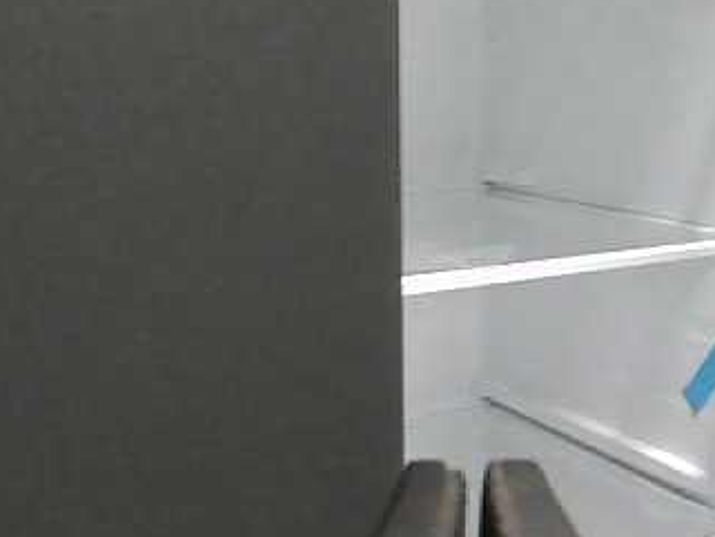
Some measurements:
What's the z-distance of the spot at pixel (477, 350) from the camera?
About 943 mm.
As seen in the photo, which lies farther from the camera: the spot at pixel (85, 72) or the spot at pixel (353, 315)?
The spot at pixel (353, 315).
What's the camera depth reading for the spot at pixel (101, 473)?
About 358 mm.
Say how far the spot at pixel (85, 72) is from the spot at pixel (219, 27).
About 42 mm.
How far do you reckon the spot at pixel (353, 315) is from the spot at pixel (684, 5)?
About 448 mm.
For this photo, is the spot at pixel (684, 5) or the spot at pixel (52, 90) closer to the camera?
The spot at pixel (52, 90).
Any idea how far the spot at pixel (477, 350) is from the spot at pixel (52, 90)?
About 658 mm.
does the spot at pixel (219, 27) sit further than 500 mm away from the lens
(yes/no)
No.
